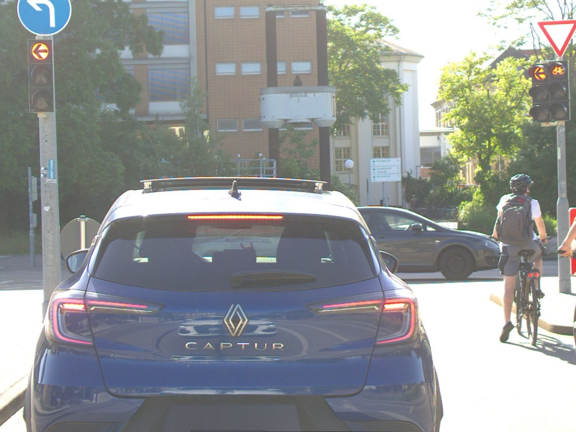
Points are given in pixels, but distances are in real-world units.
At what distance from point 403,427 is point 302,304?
633 millimetres

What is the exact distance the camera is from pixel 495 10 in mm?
68430

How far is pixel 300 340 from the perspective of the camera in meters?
4.87

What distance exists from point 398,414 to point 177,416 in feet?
2.89

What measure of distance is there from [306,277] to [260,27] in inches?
2973

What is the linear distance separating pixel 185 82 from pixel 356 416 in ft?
248

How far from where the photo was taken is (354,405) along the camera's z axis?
4876 mm

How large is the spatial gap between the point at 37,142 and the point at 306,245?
47.4 m

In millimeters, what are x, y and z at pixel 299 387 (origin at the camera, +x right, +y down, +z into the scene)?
(47, 676, 4907)

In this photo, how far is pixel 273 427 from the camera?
4924 millimetres

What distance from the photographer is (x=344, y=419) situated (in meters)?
4.88

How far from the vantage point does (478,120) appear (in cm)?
7966

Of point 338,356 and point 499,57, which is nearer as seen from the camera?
point 338,356

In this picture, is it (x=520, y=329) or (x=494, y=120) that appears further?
(x=494, y=120)

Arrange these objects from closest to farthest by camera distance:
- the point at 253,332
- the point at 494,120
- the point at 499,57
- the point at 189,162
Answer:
the point at 253,332 < the point at 189,162 < the point at 499,57 < the point at 494,120

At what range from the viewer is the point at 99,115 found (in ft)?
175

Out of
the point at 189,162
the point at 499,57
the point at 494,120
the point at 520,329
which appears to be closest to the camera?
the point at 520,329

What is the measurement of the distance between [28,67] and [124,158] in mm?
5866

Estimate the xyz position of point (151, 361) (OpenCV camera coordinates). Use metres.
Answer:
(-0.54, 0.57, 4.90)

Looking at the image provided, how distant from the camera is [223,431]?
15.7ft

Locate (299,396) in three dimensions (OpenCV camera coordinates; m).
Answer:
(0.05, 0.70, 4.85)

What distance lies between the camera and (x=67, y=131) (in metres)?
52.3

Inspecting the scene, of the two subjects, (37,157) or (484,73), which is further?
(484,73)
